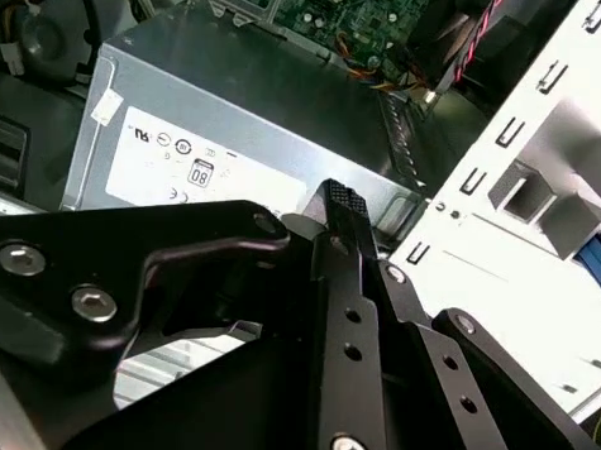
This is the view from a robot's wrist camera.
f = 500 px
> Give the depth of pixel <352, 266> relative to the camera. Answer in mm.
It's about 115mm away.
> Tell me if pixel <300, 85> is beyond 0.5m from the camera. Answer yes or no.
no
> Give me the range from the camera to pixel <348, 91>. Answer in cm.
Roughly 29.2cm from the viewpoint.
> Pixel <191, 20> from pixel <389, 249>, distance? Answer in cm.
Around 15.7cm, point to point.
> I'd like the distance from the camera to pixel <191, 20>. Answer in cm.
Its depth is about 26.2cm.
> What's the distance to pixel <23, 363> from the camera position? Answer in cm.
The depth is 6.9cm.
